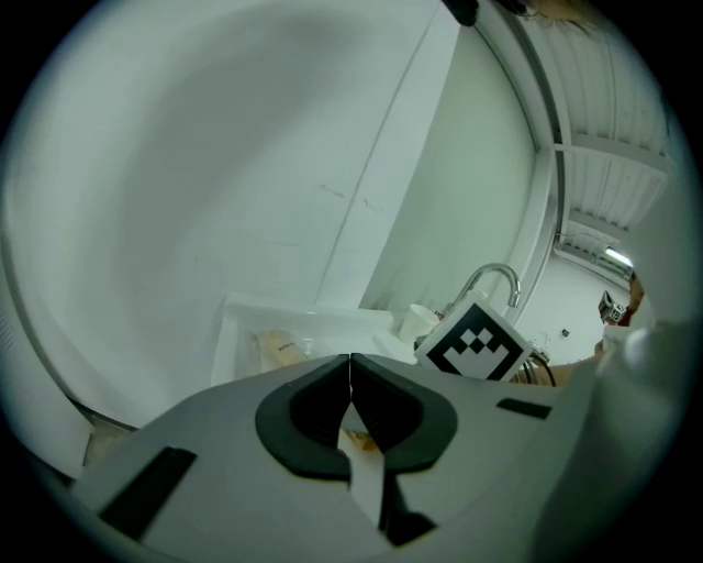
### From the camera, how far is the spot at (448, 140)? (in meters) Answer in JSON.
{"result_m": 0.417}

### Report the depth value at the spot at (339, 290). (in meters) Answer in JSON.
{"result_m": 0.304}

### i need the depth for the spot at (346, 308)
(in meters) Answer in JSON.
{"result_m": 0.325}

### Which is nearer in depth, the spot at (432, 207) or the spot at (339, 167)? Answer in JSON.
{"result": "spot at (339, 167)"}

